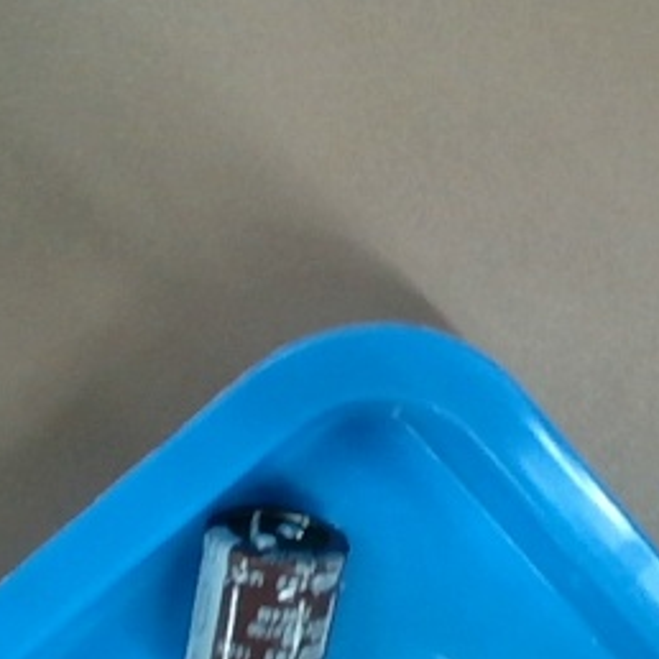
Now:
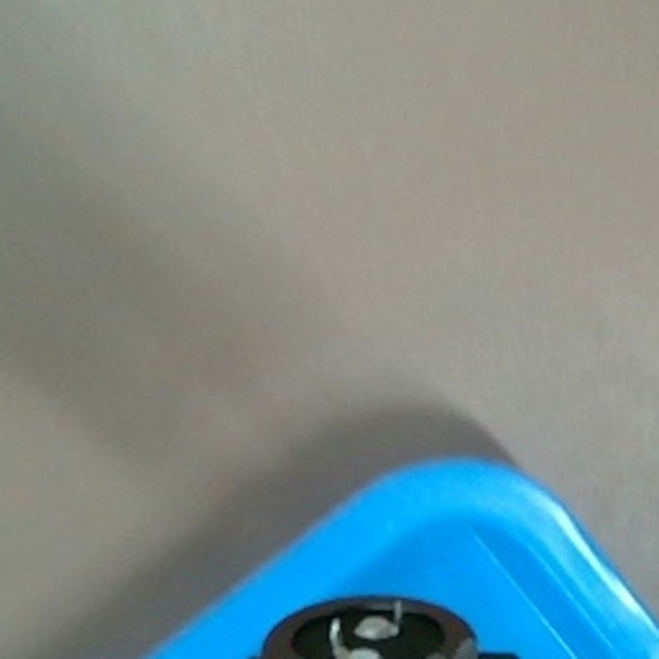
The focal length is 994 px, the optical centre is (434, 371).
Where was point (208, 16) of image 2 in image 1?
out of view
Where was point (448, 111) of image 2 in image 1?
out of view
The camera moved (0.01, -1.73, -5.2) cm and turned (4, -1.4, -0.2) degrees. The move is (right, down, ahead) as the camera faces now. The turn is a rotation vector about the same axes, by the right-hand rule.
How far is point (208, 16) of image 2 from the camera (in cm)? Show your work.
Same point in image 1: out of view, so can't triangulate
Estimated depth: about 24.5 cm
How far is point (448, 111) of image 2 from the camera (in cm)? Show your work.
Same point in image 1: out of view, so can't triangulate
Estimated depth: about 25.4 cm
